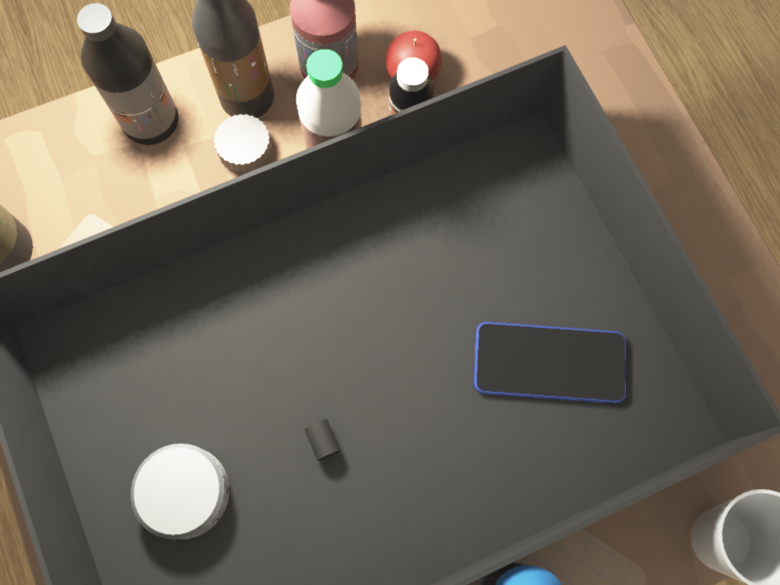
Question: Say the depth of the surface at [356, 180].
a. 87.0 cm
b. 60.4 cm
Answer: a. 87.0 cm

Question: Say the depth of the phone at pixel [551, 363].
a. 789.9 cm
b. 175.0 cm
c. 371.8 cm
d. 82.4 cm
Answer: d. 82.4 cm

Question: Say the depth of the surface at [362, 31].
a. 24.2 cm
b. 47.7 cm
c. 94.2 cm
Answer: c. 94.2 cm

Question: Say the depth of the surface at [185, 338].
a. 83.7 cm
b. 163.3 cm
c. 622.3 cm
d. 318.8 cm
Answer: a. 83.7 cm

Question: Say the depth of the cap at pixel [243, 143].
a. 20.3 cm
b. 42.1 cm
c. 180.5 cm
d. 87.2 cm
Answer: d. 87.2 cm

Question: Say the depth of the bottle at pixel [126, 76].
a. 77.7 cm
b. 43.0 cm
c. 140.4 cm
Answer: a. 77.7 cm

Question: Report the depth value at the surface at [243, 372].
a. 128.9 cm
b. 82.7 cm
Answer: b. 82.7 cm

